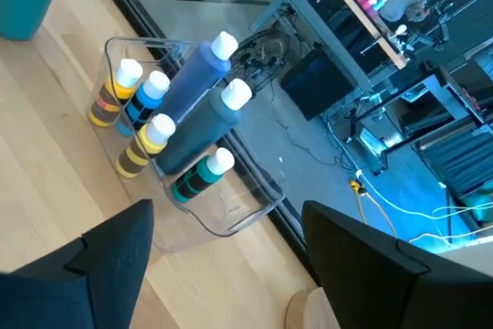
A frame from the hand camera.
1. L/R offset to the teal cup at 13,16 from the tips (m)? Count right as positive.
-0.236
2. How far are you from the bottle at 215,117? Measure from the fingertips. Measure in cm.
23.1
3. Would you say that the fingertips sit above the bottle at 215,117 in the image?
no
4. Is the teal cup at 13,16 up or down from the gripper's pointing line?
up
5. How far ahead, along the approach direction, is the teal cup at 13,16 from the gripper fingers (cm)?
29.0
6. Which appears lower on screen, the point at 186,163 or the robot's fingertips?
the robot's fingertips
